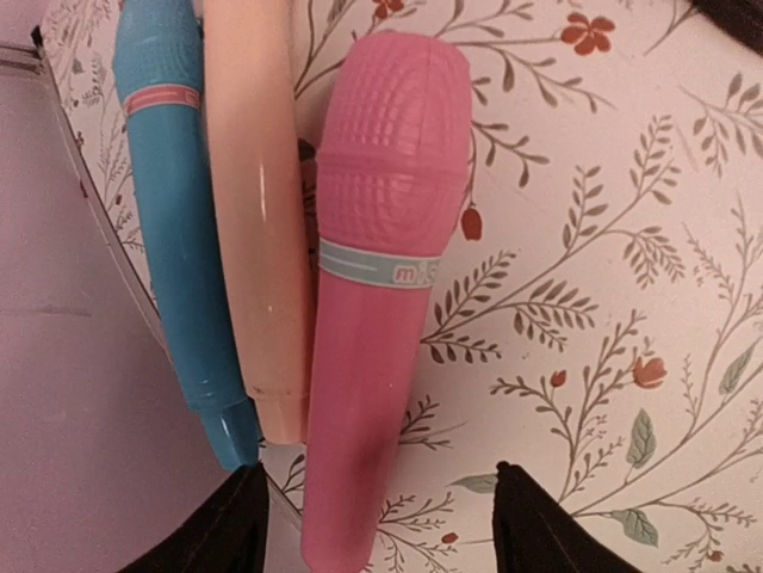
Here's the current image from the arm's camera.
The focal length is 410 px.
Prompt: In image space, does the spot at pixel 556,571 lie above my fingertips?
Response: no

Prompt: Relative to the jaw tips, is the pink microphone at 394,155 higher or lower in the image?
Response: higher

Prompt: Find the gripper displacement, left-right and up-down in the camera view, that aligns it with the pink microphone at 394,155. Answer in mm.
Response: right by 4, up by 73

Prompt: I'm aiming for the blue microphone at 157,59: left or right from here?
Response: left

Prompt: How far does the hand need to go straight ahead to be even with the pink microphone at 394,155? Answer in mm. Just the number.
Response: 41

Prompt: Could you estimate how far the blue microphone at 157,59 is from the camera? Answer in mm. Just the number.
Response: 140

